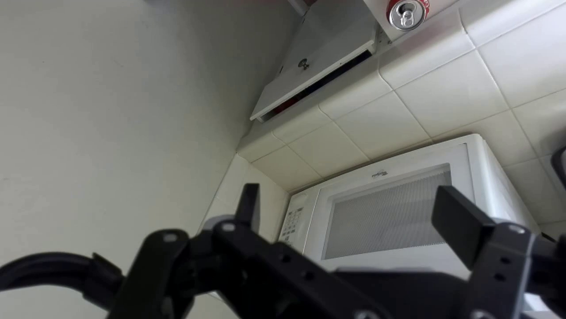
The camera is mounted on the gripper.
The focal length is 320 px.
**At what distance from the camera does the surface at (493, 212) appear (centimetres)?**
52.8

**Is the surface at (10, 55) less than 100 centimeters away from where the picture was taken? Write 1 for yes and 0 for no.**
1

**Is the distance from the camera to the surface at (354, 47) smaller than the distance from the camera to the surface at (178, 21)? Write 1 for yes and 0 for no.**
1

**the depth at the surface at (325, 75) (centimetres)?**
77.2

**I want the one farther from the camera, the surface at (4, 48) or the surface at (244, 41).**
surface at (244, 41)

